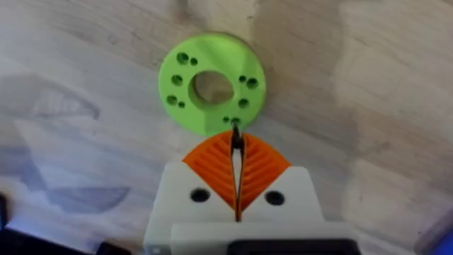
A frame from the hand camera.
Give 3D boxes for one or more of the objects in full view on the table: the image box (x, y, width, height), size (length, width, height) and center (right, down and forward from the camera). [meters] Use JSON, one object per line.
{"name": "green plastic ring", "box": [159, 33, 107, 102], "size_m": [0.086, 0.081, 0.020], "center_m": [-0.012, -0.037, 0.218]}

